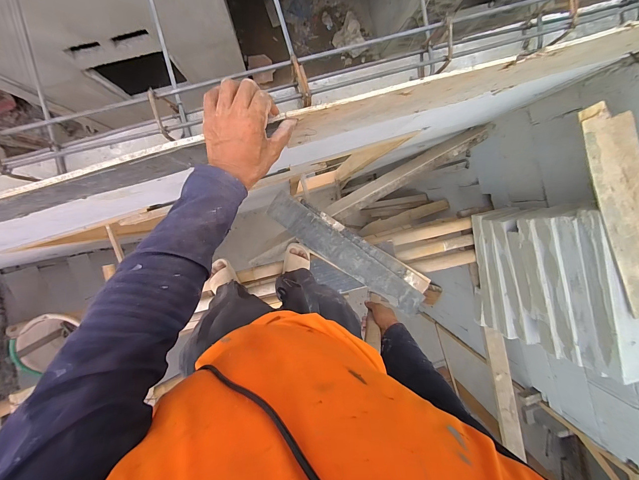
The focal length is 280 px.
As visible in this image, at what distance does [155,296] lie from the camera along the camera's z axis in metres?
0.294

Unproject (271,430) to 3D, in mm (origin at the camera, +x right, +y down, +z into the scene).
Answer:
(-35, 140, 208)

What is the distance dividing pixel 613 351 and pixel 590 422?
0.734 metres

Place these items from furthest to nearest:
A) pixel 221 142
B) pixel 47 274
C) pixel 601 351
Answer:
pixel 47 274
pixel 601 351
pixel 221 142

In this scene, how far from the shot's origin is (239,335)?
0.419 metres

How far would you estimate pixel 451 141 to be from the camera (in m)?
1.378

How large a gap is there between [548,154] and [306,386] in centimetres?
142.6

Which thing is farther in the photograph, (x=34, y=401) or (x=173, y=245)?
(x=173, y=245)

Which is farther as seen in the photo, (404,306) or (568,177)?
(404,306)

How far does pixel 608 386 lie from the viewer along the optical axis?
1.194 metres

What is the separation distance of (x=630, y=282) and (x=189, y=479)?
123.3 cm

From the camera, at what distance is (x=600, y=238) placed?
0.856m

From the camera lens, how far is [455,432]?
0.734 ft

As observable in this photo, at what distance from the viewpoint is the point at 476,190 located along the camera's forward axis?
5.588 ft

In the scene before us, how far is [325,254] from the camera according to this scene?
4.523ft

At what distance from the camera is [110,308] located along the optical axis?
26.8 centimetres

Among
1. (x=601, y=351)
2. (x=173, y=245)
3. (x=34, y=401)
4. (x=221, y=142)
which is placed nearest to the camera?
(x=34, y=401)

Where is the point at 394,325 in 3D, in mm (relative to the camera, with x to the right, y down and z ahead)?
(168, 192, 637)

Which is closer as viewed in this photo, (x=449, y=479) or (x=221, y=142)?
(x=449, y=479)

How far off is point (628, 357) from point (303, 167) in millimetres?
1215

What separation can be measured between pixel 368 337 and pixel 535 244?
881 mm

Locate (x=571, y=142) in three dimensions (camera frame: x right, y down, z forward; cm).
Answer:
(95.0, -36.7, 106.4)

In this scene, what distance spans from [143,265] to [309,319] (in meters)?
0.251
